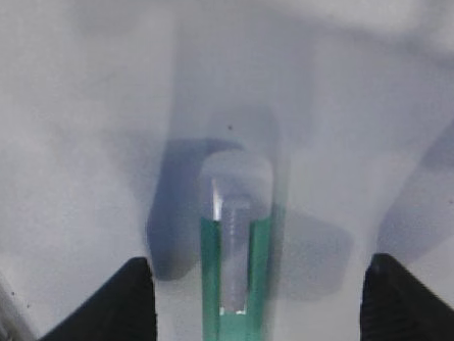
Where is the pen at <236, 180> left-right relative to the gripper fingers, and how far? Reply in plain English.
About 0.004 m left, I think.

